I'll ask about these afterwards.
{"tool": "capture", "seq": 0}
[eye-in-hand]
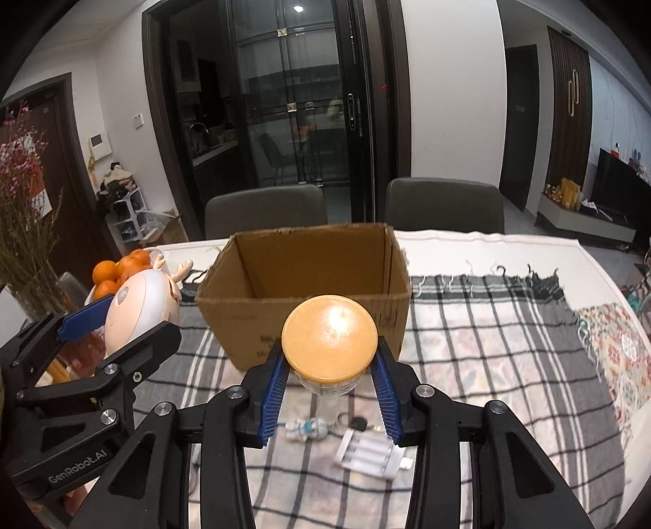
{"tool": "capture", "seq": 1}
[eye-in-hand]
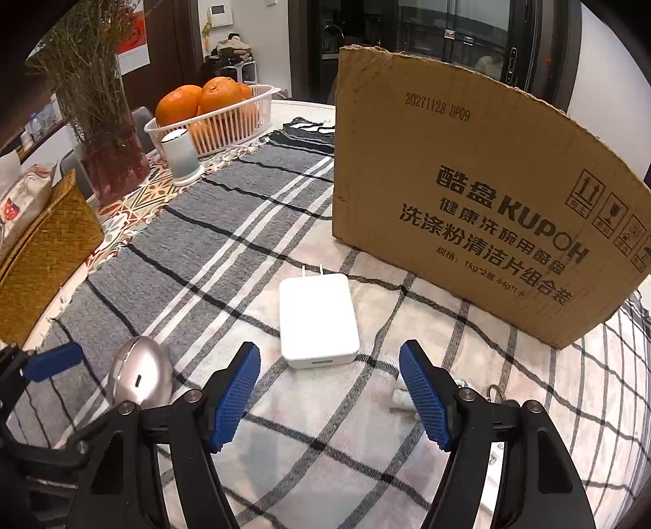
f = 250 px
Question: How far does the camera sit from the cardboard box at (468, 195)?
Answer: Approx. 12 cm.

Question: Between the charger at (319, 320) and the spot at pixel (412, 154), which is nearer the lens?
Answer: The spot at pixel (412, 154).

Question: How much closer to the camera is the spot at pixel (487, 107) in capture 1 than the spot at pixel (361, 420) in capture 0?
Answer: 20 cm.

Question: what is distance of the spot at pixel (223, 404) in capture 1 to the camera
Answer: Approx. 7 cm.

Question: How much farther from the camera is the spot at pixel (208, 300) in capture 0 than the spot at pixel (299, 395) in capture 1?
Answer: 11 cm.

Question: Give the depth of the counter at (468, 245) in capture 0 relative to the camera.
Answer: Approx. 55 cm.

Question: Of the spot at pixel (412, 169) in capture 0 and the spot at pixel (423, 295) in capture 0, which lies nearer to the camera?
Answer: The spot at pixel (423, 295) in capture 0.

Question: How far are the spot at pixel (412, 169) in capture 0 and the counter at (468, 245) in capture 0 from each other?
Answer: Approx. 90 cm.

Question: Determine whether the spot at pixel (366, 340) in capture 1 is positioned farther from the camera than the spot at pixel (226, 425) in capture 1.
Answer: Yes.

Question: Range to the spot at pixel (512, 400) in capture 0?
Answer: Approx. 25 cm.

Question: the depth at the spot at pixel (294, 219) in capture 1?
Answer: Approx. 23 cm.

